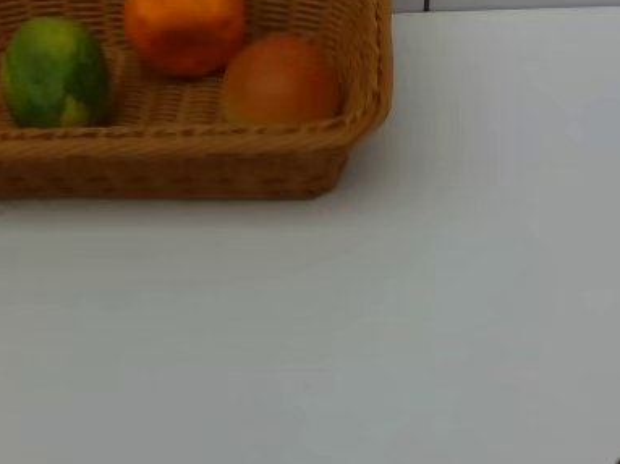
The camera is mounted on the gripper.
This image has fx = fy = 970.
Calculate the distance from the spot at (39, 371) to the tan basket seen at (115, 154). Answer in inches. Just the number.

4.5

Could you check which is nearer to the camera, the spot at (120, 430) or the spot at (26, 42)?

spot at (120, 430)

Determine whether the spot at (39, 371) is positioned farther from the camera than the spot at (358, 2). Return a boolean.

false

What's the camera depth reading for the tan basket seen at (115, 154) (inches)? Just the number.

19.1

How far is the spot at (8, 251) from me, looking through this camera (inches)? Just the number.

20.4

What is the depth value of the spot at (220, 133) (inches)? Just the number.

19.4

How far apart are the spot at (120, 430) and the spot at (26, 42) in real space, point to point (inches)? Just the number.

9.1

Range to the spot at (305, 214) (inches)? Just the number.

21.1

